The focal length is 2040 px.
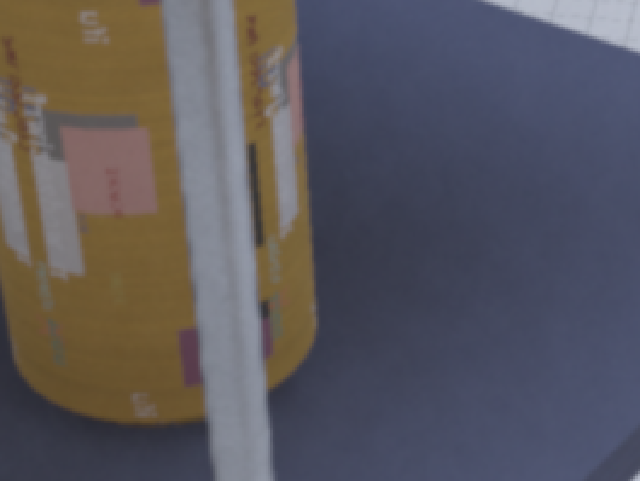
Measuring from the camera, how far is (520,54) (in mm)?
584

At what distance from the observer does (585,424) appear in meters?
0.444

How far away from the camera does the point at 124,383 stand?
0.438 m

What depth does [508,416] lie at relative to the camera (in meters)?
0.448
